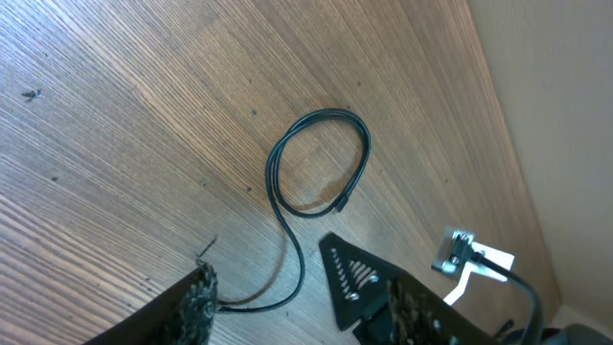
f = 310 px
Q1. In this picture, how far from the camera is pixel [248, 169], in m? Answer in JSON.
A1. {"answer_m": 0.325}

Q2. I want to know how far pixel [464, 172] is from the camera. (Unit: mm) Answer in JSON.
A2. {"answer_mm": 501}

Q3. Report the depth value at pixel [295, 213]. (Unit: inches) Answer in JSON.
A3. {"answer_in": 14.3}

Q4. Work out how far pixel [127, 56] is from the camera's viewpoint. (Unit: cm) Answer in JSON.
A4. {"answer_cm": 25.0}

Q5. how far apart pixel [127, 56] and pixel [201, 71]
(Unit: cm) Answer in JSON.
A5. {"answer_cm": 5.8}

